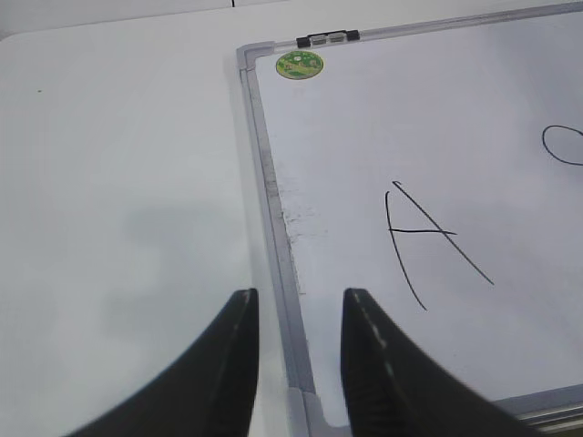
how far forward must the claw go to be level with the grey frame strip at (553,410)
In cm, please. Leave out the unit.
11.4
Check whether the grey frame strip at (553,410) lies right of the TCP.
Yes.
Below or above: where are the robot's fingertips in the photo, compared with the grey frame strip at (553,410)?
Above.
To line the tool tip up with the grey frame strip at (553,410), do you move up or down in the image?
down
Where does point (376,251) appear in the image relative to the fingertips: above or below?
Above.
